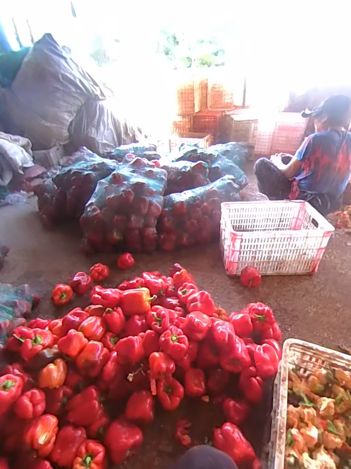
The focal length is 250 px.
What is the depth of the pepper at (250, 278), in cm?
127.8
